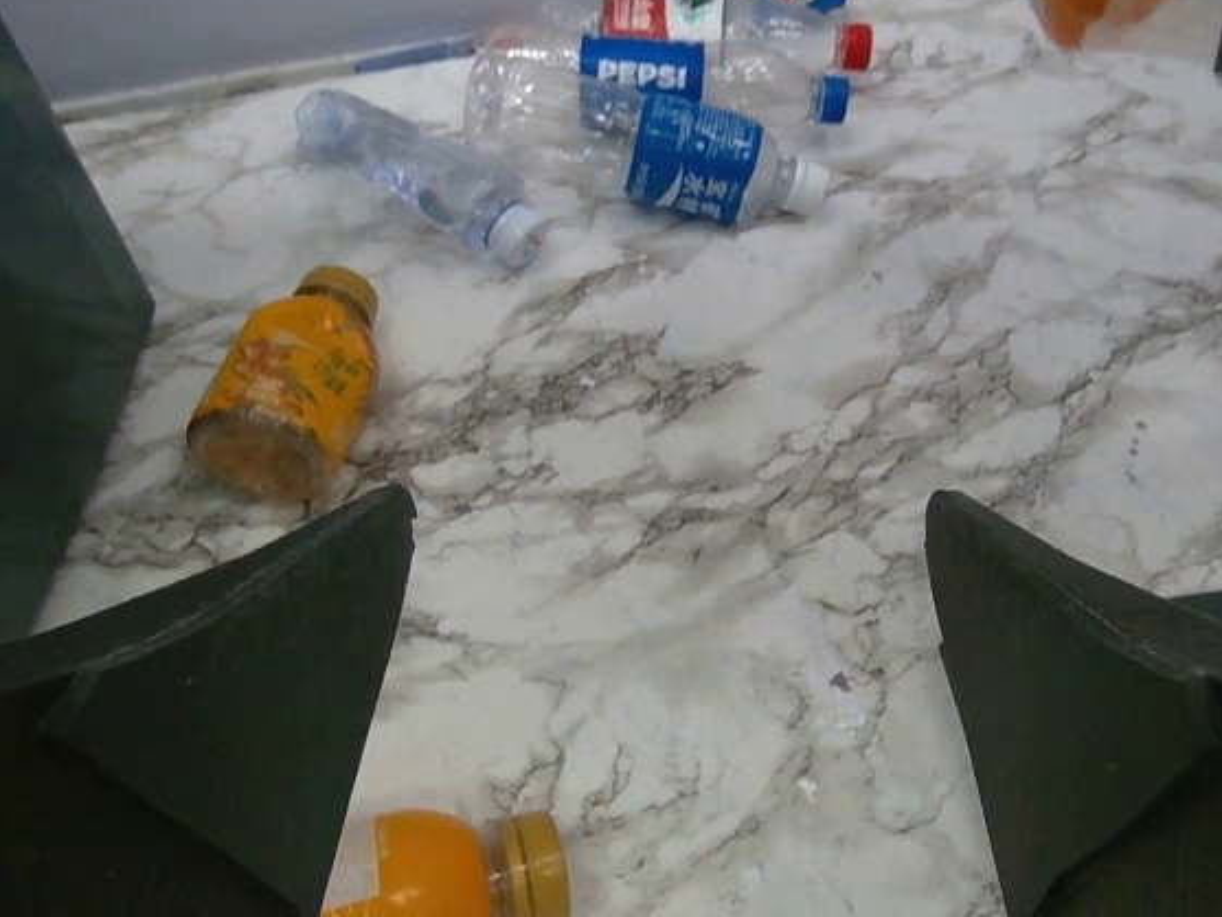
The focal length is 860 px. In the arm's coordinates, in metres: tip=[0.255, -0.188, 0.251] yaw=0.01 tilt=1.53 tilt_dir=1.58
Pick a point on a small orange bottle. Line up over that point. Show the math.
Small orange bottle: at (404, 863)
Spot straight below the gripper: (646, 817)
Offset right in the image ≈ -0.076 m
Offset up in the image ≈ -0.026 m
Image right, in the arm's axes = (cos(yaw), sin(yaw)) = (cos(0.01), sin(0.01)) = (1.000, 0.010)
Image up, in the arm's axes = (-sin(yaw), cos(yaw)) = (-0.010, 1.000)
Move = offset right × image right + offset up × image up = -0.076 × (1.000, 0.010) + (-0.026) × (-0.010, 1.000) = (-0.076, -0.027) m
Target = tip + move = (0.255, -0.188) + (-0.076, -0.027) = (0.179, -0.215) m
Distance to move = √((-0.076)² + (-0.027)²) = 0.081 m
Lined up before moving (within 0.02 m)? 0.081 ≥ 0.02, so no
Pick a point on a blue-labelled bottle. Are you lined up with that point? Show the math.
Blue-labelled bottle: at (679, 154)
Spot straight below the gripper: (646, 817)
Offset right in the image ≈ 0.004 m
Offset up in the image ≈ 0.328 m
Image right, in the arm's axes = (cos(yaw), sin(yaw)) = (cos(0.01), sin(0.01)) = (1.000, 0.010)
Image up, in the arm's axes = (-sin(yaw), cos(yaw)) = (-0.010, 1.000)
Move = offset right × image right + offset up × image up = 0.004 × (1.000, 0.010) + 0.328 × (-0.010, 1.000) = (0.001, 0.328) m
Target = tip + move = (0.255, -0.188) + (0.001, 0.328) = (0.256, 0.140) m
Distance to move = √(0.001² + 0.328²) = 0.328 m
Lined up (within 0.02 m)? 0.328 ≥ 0.02, so no
